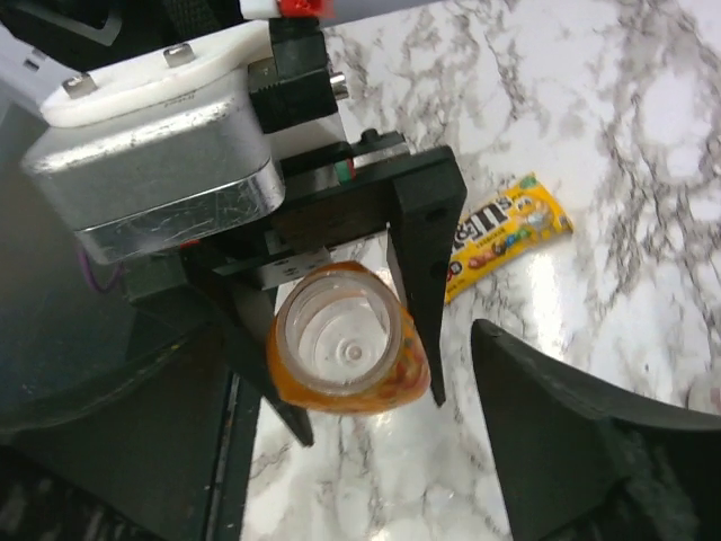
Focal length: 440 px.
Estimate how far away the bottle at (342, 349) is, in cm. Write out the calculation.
Physical span: about 5.4 cm
Opposite edges: (314, 272), (366, 412)
Span in pixels = sqrt((366 - 314)^2 + (412 - 272)^2) = 149 px
Depth = focal length * physical span / span in pixels = 440 * 5.4 / 149 = 15.9 cm
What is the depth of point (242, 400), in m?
0.400
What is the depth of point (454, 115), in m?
0.440
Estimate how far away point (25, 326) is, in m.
0.514
